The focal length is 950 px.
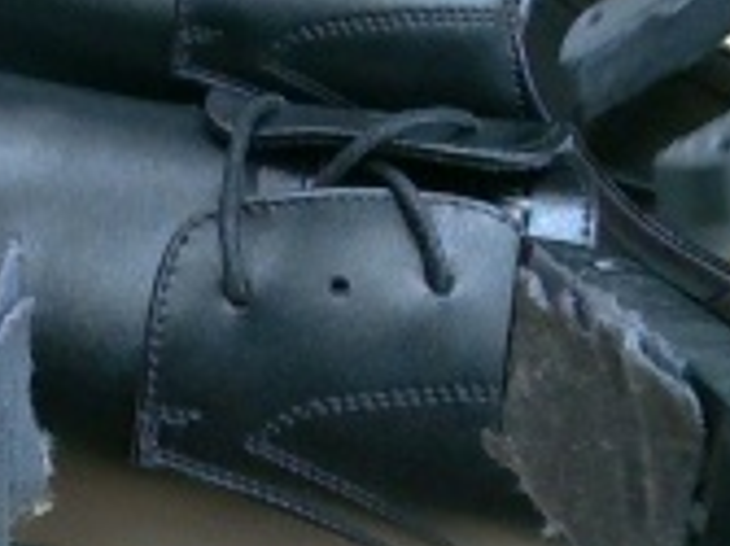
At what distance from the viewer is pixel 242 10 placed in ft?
0.71

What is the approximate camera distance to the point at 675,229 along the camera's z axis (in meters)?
0.21

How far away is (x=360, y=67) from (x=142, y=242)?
81mm

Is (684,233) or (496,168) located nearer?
(496,168)

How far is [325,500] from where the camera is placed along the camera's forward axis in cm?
17.1

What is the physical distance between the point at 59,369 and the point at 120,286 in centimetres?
1.8

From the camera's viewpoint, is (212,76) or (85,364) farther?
(212,76)

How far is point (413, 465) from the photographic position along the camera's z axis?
6.69 inches

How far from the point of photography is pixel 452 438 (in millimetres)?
169

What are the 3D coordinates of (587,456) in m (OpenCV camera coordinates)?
(0.020, 0.017, 0.095)

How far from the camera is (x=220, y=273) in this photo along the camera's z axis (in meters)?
0.16

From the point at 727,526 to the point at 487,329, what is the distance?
0.09 m

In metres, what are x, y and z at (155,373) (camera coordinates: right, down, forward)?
(-0.036, 0.017, 0.161)

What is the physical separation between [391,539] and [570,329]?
92 mm

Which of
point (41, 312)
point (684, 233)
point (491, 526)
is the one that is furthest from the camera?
point (684, 233)

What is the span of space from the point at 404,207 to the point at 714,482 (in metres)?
0.10

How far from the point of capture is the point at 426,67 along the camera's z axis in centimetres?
22.2

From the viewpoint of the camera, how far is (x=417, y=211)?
6.55 inches

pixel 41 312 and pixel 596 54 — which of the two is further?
pixel 596 54

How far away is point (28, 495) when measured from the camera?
0.298ft

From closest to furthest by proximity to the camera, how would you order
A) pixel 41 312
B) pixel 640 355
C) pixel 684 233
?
pixel 640 355, pixel 41 312, pixel 684 233

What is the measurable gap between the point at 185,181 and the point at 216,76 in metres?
0.06

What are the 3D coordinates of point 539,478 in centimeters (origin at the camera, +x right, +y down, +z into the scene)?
(1.8, 2.2, 10.4)
